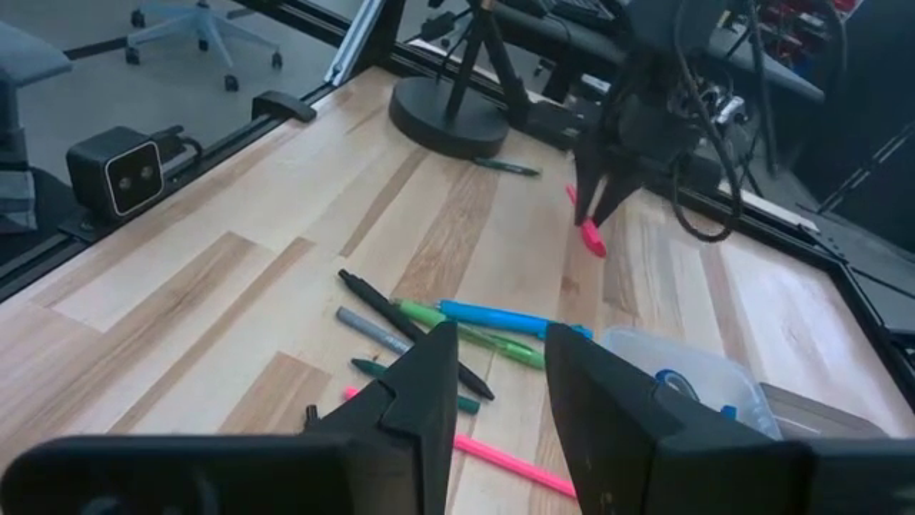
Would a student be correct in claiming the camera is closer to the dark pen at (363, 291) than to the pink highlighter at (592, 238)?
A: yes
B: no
A: yes
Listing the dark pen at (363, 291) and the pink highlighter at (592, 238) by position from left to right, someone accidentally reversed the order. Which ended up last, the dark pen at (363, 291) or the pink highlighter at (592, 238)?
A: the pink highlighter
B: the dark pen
B: the dark pen
